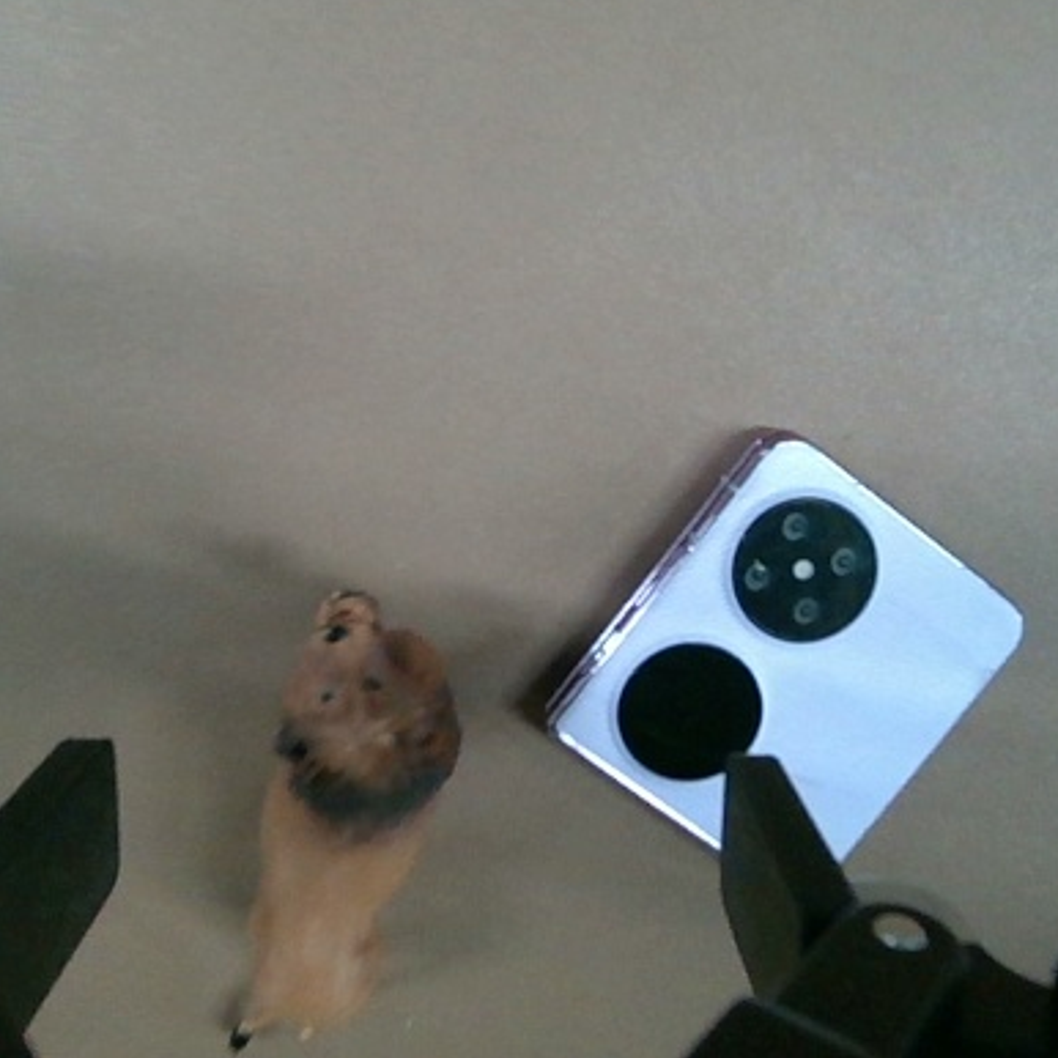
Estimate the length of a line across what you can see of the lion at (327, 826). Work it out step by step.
True size ≈ 3.0 cm
Edge pixels: (260, 814), (419, 843)
Apparent size = sqrt((419 - 260)^2 + (843 - 814)^2) = 162 px
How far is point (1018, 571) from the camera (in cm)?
24.5
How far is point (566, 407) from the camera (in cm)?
23.7
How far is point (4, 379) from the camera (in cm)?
23.2
